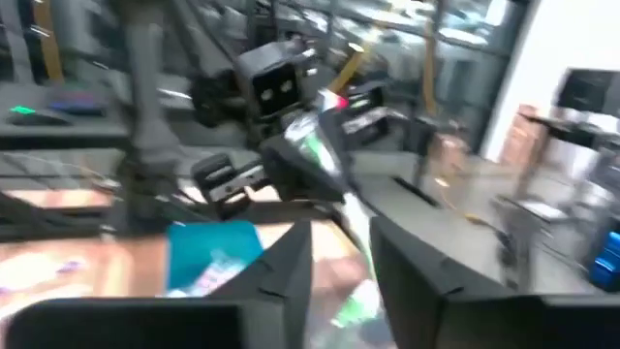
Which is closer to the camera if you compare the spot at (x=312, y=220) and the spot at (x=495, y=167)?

the spot at (x=312, y=220)

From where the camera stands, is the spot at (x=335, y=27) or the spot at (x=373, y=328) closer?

the spot at (x=373, y=328)

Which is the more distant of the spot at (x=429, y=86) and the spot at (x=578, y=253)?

the spot at (x=429, y=86)

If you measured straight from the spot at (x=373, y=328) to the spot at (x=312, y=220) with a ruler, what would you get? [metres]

0.30 m

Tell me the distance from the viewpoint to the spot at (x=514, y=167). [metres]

4.16 m

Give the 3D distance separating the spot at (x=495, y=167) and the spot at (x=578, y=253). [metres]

1.94 m

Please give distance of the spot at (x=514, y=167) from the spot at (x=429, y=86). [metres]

1.60 m

